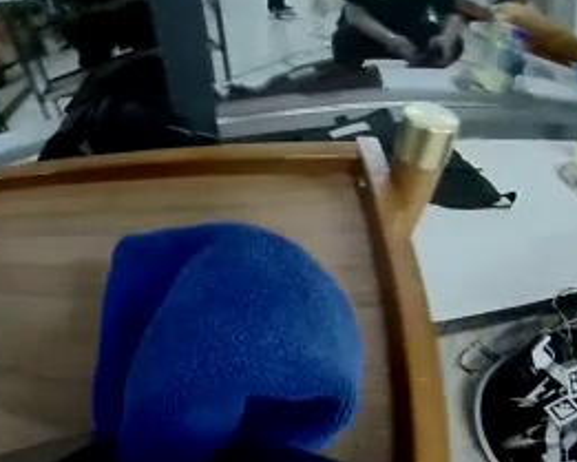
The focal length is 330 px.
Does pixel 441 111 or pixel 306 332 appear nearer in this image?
pixel 306 332

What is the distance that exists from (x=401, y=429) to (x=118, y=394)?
0.310ft

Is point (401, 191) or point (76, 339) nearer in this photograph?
point (76, 339)

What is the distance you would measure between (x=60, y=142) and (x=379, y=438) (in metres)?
0.589

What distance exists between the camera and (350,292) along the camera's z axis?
14.5cm

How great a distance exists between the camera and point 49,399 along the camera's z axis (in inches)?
3.97

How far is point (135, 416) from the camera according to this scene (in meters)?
0.072

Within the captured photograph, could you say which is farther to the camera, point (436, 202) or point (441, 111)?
point (436, 202)

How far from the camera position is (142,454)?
2.73 inches

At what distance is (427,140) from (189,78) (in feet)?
1.540

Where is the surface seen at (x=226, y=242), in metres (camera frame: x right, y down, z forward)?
(-0.018, 0.003, 0.101)

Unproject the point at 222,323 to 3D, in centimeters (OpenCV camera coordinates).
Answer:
(-1.6, 2.4, 8.4)

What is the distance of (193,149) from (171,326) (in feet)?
0.442

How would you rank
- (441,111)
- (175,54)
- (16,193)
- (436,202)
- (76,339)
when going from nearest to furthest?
(76,339)
(441,111)
(16,193)
(175,54)
(436,202)

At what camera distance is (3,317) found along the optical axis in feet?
0.401

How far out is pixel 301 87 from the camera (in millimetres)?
836

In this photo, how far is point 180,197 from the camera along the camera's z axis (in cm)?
18.1

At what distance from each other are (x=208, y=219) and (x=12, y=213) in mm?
140

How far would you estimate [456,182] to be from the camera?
0.624m

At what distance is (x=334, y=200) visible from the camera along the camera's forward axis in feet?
0.594

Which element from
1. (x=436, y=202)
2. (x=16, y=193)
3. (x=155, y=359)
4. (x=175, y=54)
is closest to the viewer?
(x=155, y=359)

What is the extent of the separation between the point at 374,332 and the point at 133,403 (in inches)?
3.69

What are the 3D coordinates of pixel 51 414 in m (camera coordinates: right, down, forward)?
(-0.089, 0.074, 0.097)
